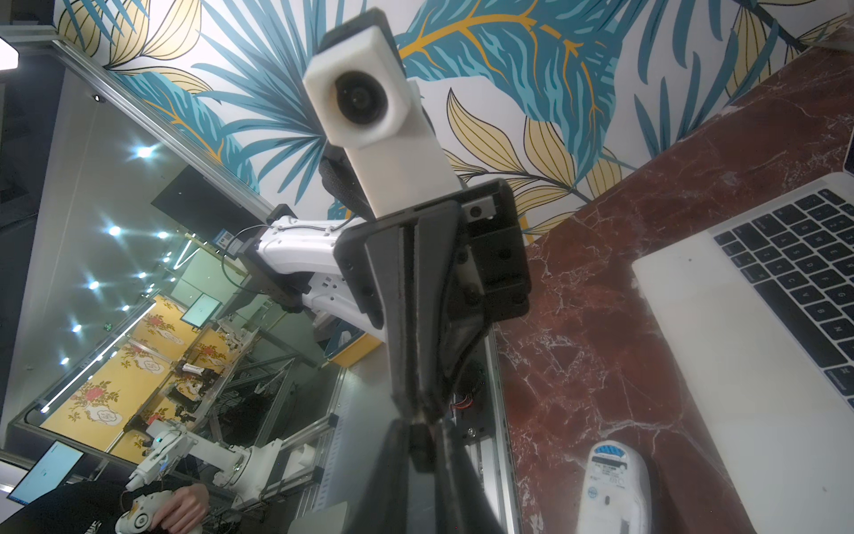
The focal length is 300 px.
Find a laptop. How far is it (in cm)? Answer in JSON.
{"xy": [739, 323], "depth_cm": 31.8}
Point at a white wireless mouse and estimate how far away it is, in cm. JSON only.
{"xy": [611, 491], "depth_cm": 29.9}
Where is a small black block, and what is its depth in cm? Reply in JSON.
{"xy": [419, 447], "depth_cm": 8.5}
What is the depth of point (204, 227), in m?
0.80
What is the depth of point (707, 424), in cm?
29.2
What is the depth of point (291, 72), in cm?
57.3
